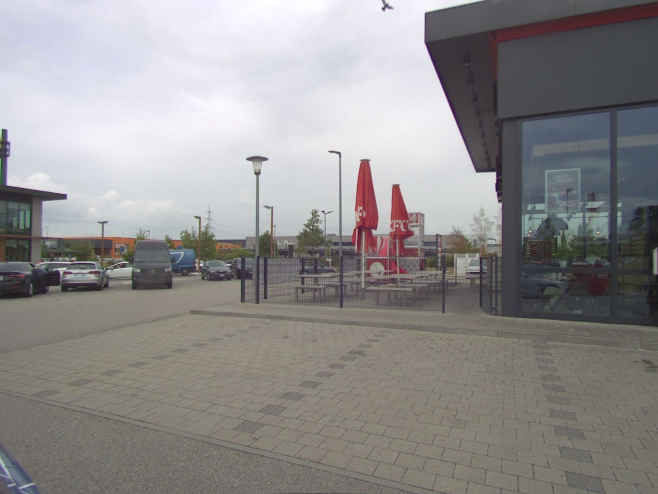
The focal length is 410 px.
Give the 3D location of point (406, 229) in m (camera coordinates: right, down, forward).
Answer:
(3.12, -0.71, 16.55)

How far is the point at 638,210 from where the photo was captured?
3609cm

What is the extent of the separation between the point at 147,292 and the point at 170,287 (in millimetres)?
2407

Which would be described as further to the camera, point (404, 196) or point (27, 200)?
point (27, 200)

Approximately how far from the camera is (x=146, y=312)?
1037 cm

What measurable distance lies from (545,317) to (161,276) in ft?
59.3

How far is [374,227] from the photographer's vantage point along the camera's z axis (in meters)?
12.6

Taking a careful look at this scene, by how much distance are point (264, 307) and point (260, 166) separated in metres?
4.06

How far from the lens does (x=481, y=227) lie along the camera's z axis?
62.2 meters

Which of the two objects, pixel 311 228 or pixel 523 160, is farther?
pixel 311 228

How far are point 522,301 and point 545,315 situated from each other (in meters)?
0.48

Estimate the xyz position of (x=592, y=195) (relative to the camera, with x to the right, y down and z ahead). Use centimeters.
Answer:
(1886, -356, 2981)

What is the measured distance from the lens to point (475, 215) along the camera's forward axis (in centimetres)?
6223

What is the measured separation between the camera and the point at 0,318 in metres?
9.97

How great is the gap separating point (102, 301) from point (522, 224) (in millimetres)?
13921

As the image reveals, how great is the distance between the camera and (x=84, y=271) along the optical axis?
19443mm

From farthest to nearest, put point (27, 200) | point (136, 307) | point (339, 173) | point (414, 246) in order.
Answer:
point (27, 200) → point (414, 246) → point (339, 173) → point (136, 307)

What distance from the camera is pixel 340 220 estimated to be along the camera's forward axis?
700 inches

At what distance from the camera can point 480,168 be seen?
74.1ft

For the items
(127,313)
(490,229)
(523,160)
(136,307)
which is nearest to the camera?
(523,160)

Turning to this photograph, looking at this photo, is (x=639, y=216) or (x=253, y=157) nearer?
(x=253, y=157)

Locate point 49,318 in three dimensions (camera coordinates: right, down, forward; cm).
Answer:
(-678, 168, 981)

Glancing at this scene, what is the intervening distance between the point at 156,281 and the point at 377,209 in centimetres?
1339
